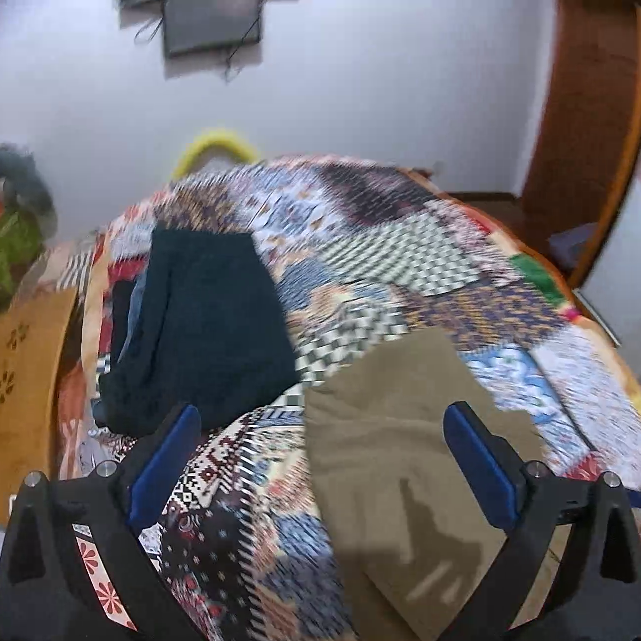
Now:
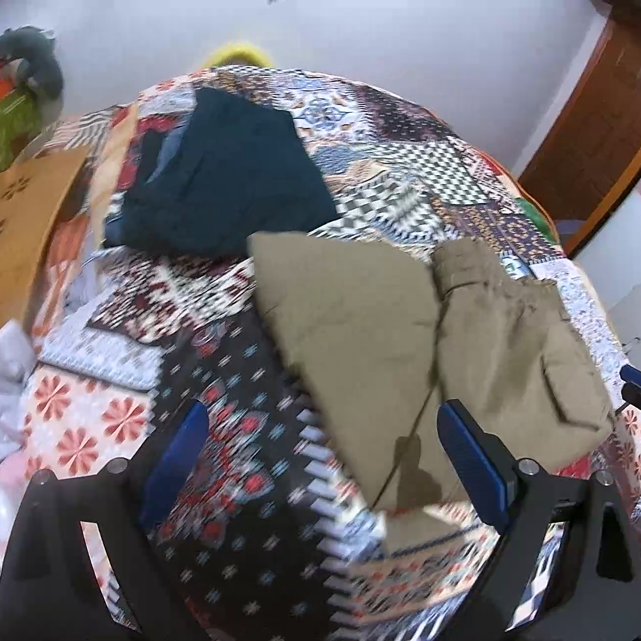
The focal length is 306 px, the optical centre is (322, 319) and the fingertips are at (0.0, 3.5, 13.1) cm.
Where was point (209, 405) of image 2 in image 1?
[190, 591]
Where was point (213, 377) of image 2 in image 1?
[190, 570]
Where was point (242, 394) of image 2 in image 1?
[209, 589]
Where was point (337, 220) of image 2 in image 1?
[295, 385]
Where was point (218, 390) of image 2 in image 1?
[194, 581]
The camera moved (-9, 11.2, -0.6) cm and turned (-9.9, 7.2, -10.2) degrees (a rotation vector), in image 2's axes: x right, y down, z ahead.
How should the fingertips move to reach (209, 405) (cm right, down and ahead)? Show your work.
Match in image 1: (190, 591)
Lens distortion: too large to triangulate
Depth by eye ≈ 17.2 cm
Right of the camera ≈ -6.9 cm
Down from the camera ≈ 5.2 cm
Offset = (right, down, depth) − fingertips = (-6.9, 5.2, 17.2) − (0.0, 3.5, 13.1) = (-6.9, 1.7, 4.1) cm
Is that point where the fingertips would close? no
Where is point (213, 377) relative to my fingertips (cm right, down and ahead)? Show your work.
Match in image 1: (190, 570)
Lens distortion: too large to triangulate
Depth by eye ≈ 18.5 cm
Right of the camera ≈ -7.0 cm
Down from the camera ≈ 3.7 cm
Offset = (right, down, depth) − fingertips = (-7.0, 3.7, 18.5) − (0.0, 3.5, 13.1) = (-7.0, 0.2, 5.4) cm
Is that point where the fingertips would close? no
